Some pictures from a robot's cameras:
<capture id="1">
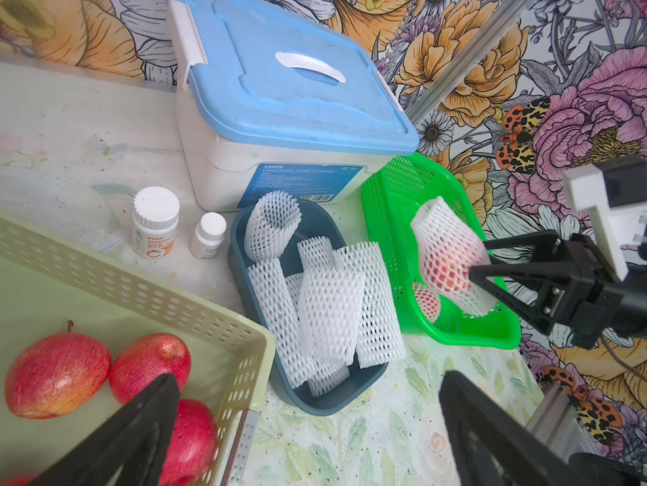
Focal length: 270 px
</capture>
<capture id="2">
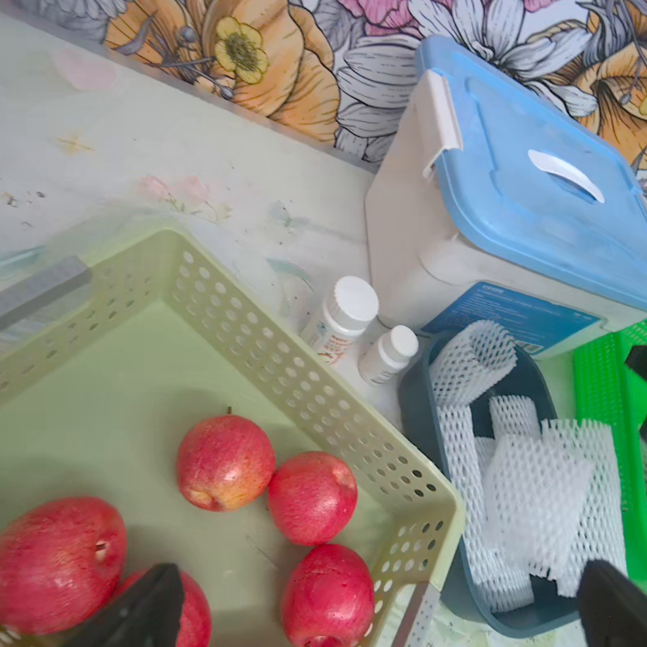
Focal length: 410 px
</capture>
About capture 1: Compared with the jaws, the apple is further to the left in the image.
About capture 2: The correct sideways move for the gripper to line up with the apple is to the left.
